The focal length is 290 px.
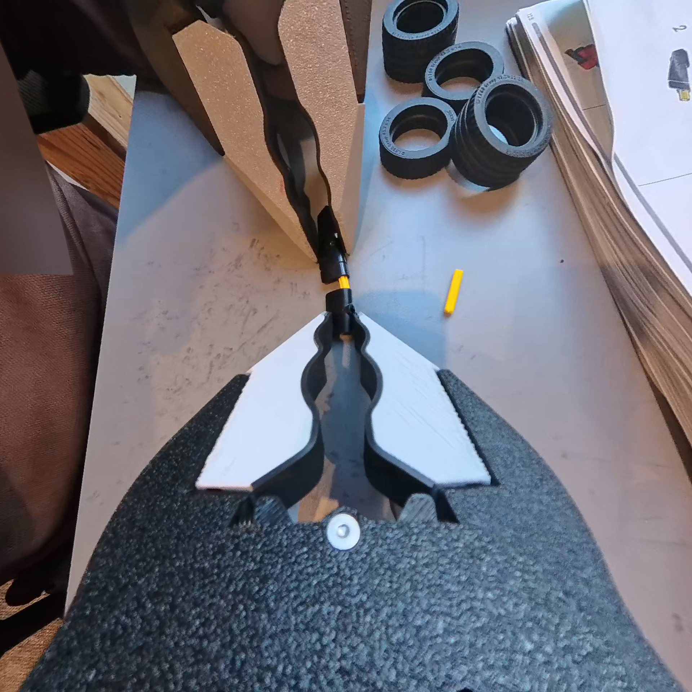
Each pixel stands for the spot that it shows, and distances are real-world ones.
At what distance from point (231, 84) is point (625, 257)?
0.181 metres

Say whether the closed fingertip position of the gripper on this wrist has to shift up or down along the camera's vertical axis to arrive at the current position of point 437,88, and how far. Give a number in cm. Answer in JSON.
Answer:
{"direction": "up", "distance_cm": 13.0}

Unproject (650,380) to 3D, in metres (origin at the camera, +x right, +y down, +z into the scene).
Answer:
(0.132, 0.015, 0.126)

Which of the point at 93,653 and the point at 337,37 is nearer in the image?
the point at 93,653

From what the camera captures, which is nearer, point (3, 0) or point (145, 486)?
point (145, 486)

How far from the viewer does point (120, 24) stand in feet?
0.633

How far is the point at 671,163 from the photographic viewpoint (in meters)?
0.122

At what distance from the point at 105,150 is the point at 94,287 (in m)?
0.685

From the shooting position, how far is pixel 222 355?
0.165 m

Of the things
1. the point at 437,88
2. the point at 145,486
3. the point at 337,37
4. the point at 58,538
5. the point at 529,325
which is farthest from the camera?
the point at 58,538

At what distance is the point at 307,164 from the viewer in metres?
0.185

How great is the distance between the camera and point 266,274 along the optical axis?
17.2 cm

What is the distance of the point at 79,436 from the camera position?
0.575ft

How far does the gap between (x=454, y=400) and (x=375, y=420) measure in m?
0.025

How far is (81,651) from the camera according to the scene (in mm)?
41

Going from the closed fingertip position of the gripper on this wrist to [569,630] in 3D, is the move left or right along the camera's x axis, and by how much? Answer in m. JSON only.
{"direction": "right", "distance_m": 0.032}

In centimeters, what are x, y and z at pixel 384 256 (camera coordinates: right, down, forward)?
(2.1, -5.0, 16.1)

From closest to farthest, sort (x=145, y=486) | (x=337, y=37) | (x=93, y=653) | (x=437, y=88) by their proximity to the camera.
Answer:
(x=93, y=653)
(x=145, y=486)
(x=337, y=37)
(x=437, y=88)

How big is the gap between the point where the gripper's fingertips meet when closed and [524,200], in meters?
0.114

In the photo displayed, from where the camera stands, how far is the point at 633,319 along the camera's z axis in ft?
0.415

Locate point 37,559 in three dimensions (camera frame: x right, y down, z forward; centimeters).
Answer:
(-19.8, 13.7, 18.6)

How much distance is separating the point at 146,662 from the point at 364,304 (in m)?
0.140

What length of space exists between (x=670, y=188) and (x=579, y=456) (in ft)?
0.380

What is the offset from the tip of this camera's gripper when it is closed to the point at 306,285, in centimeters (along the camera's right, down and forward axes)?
(-2.2, -2.0, 1.3)

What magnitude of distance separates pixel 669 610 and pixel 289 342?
0.566ft

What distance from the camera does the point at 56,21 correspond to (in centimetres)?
20.3

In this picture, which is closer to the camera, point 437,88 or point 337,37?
point 337,37
